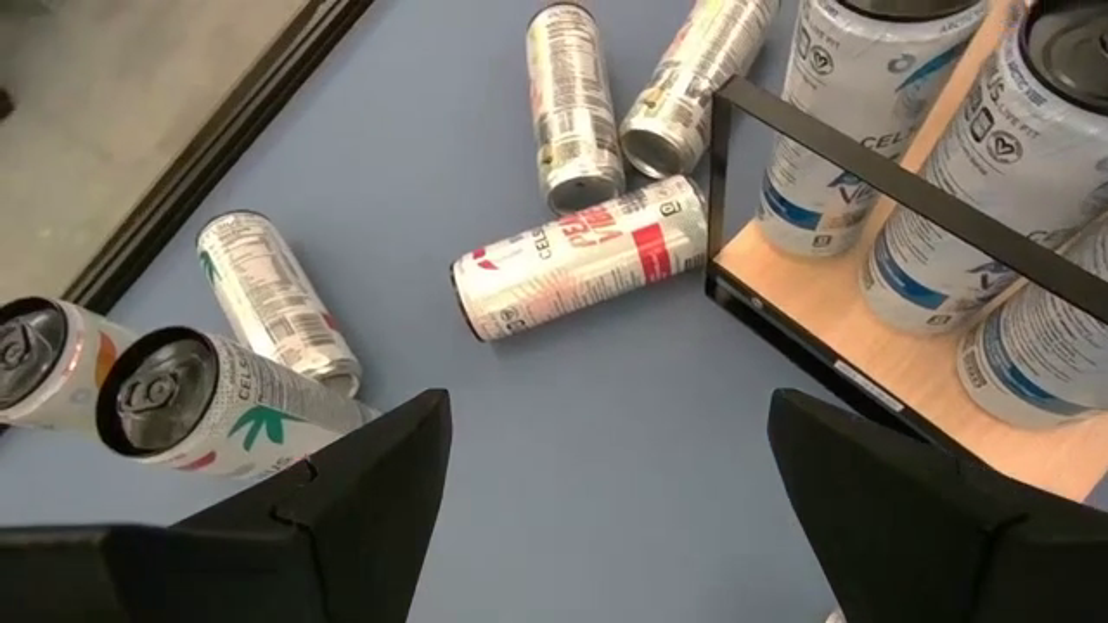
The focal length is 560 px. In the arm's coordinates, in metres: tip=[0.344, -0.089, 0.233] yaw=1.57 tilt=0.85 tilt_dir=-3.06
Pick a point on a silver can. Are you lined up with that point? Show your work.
Silver can: pixel (572, 94)
Spot straight below the gripper: (617, 546)
Error right in the image ~ -0.015 m
Error up in the image ~ 0.269 m
Image right, in the arm's axes = (cos(yaw), sin(yaw)) = (cos(1.57), sin(1.57)) = (0.001, 1.000)
Image up, in the arm's axes = (-sin(yaw), cos(yaw)) = (-1.000, 0.001)
Move = error right * image right + error up * image up = -0.015 * (0.001, 1.000) + 0.269 * (-1.000, 0.001) = (-0.269, -0.015) m
New position = tip + move = (0.344, -0.089) + (-0.269, -0.015) = (0.075, -0.104) m
Distance to move = sqrt((-0.269)**2 + (-0.015)**2) = 0.269 m
Lined up (within 0.02 m)? 0.269 >= 0.02, so no
